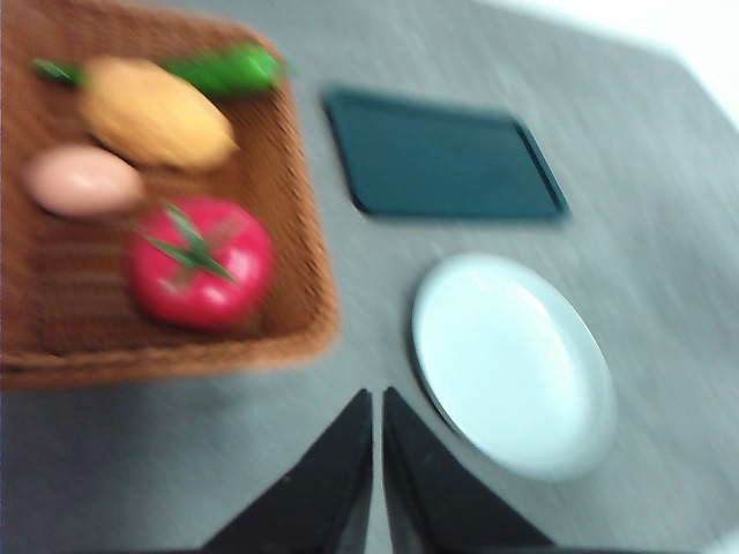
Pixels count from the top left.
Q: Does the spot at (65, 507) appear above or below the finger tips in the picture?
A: below
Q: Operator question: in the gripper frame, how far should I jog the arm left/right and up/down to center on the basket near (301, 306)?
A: 1.9 in to the left; 2.5 in down
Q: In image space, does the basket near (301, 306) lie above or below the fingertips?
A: above
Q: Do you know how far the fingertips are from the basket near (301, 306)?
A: 8.4 in
